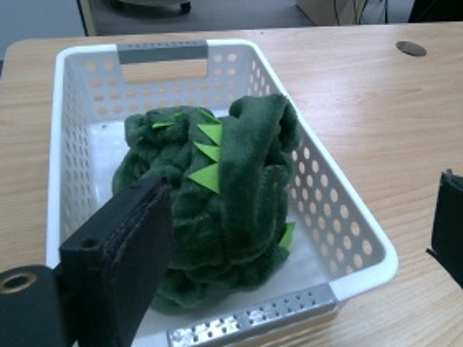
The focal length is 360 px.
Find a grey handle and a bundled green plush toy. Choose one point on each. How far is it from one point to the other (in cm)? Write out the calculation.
Grey handle: pixel (138, 53), depth ≈ 31.4 cm
Bundled green plush toy: pixel (220, 157), depth ≈ 19.1 cm
Gap across the image ≈ 13.2 cm
Depth gap = 31.4 - 19.1 = 12.3 cm
Straight-line distance = sqrt(gap across the image^2 + depth gap^2) = sqrt(13.2^2 + 12.3^2) = 18.0 cm
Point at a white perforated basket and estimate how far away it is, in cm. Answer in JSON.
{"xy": [343, 260], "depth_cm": 24.2}
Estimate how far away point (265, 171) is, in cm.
21.2
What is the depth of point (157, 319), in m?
0.23
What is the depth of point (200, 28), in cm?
166.0
